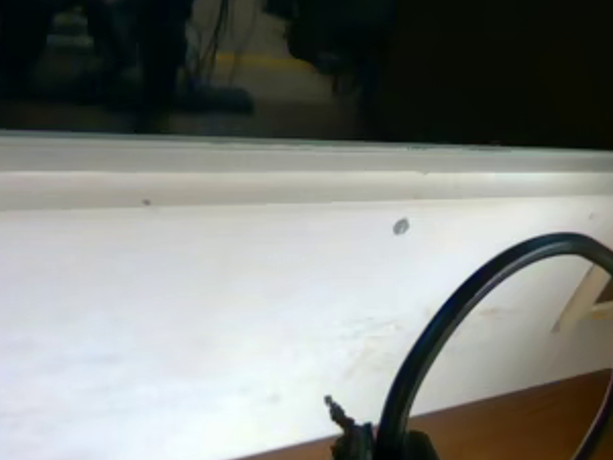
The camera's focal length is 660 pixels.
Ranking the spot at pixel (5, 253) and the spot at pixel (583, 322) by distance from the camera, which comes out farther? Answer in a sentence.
Comparing the spot at pixel (583, 322) and the spot at pixel (5, 253), the more distant object is the spot at pixel (583, 322).
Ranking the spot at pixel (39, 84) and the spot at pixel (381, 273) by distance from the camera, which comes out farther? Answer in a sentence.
Comparing the spot at pixel (381, 273) and the spot at pixel (39, 84), the more distant object is the spot at pixel (381, 273).
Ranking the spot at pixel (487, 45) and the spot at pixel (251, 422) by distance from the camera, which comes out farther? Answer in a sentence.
Comparing the spot at pixel (251, 422) and the spot at pixel (487, 45), the more distant object is the spot at pixel (251, 422).
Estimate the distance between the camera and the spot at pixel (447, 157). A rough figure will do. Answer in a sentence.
From where the picture was taken, the spot at pixel (447, 157) is about 65 centimetres away.
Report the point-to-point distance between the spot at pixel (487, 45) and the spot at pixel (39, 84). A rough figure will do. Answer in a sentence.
A string stretched from the spot at pixel (487, 45) to the spot at pixel (39, 84) would measure 37 centimetres.
